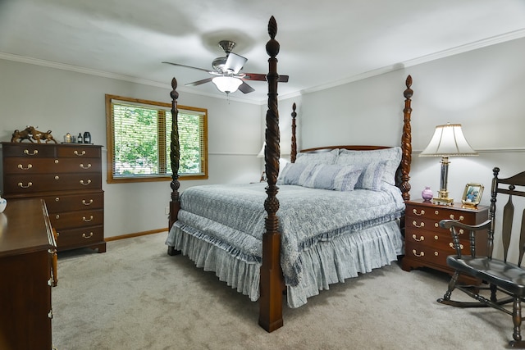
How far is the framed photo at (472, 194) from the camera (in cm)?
270.5
